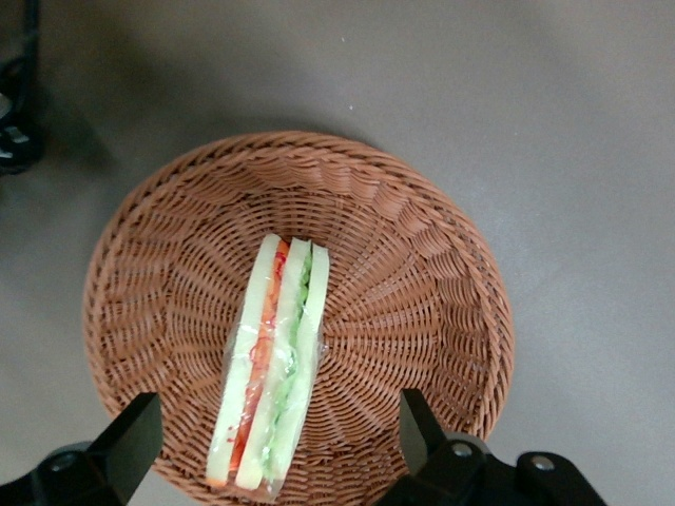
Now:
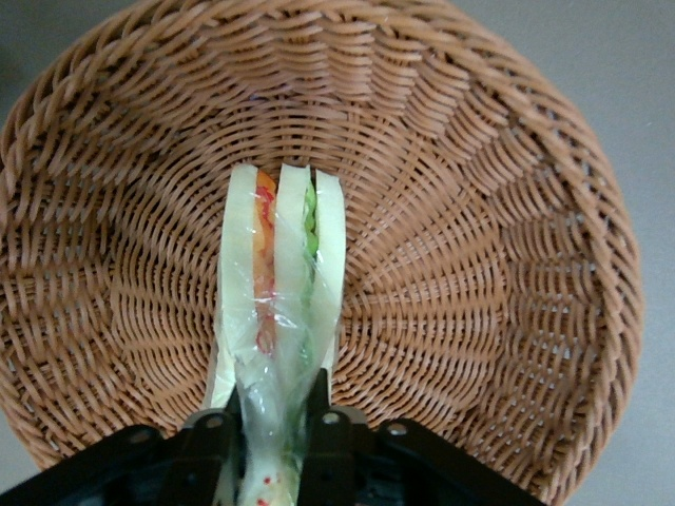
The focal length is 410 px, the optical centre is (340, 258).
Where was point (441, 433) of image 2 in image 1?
[395, 418]
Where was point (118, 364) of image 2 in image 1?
[169, 361]
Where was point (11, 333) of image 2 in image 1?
[106, 339]
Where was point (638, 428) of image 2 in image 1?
[534, 420]
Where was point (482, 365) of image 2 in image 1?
[423, 372]
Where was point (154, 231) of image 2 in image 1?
[201, 272]
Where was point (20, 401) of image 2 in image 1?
[109, 384]
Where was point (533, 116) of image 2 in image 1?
[443, 224]
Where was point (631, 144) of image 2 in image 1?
[526, 227]
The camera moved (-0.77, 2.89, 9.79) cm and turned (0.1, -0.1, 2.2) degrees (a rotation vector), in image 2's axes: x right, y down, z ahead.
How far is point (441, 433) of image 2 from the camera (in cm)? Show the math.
Same point in image 1: (395, 418)
Lens distortion: small
Corrected for the turn = (395, 418) rotated by (-0.1, 0.1, -2.2) degrees = (402, 417)
Shift in x = 402 - 441 = -39 px
Pixels from centre = 402 - 340 = 62 px
Depth = (focal length * move right - pixels from centre * move ahead) / shift = (410 * (-0.77) - 62 * 9.79) / (-39) = (-315.7 - 606.98) / (-39) = -922.68 / (-39) = 23.7 cm
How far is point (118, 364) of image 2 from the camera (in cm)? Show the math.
Same point in image 1: (169, 361)
Lens distortion: small
Corrected for the turn = (169, 361) rotated by (-0.1, 0.1, -2.2) degrees = (174, 368)
Shift in x = 174 - 118 = 56 px
Pixels from centre = 174 - 340 = -166 px
Depth = (focal length * move right - pixels from centre * move ahead) / shift = (410 * (-0.77) - (-166) * 9.79) / 56 = (-315.7 - (-1625.14)) / 56 = 1309.44 / 56 = 23.4 cm
